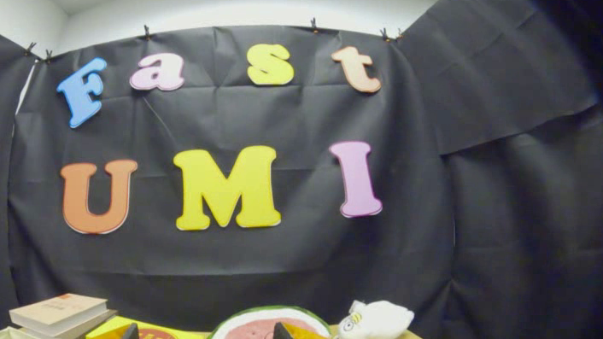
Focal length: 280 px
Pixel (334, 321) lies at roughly 840 mm from the camera.
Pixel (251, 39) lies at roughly 1071 mm from the camera.
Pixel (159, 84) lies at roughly 940 mm from the camera.
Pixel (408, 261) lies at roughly 935 mm from the camera.
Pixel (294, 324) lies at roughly 544 mm from the camera.
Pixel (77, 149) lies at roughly 805 mm from the camera.
